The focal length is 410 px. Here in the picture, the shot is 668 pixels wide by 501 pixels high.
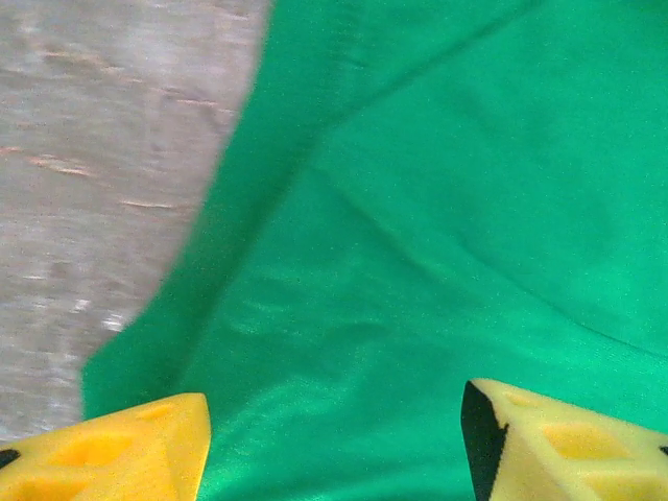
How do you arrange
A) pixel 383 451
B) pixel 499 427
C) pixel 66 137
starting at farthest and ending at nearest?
pixel 383 451
pixel 66 137
pixel 499 427

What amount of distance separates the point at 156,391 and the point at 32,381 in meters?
0.033

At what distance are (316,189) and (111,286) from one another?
0.061 metres

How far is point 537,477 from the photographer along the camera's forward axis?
0.062 metres

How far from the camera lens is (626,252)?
0.405ft

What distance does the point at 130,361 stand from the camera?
112 mm

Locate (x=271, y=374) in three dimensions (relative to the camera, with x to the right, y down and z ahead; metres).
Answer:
(-0.016, 0.035, 0.116)

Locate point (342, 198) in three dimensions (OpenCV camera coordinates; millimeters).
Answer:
(4, -14, 106)

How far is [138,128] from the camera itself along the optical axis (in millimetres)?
103

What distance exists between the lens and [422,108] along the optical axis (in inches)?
4.22

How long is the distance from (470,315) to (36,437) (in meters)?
0.105

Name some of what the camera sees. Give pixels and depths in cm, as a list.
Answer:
- green cloth (437,209): 11.2 cm

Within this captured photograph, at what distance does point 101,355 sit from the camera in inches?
4.43

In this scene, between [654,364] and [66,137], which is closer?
[66,137]

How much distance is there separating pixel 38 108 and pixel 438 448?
146 mm

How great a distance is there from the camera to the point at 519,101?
111mm

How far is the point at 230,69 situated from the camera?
10.3 cm

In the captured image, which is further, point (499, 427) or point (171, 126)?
point (171, 126)
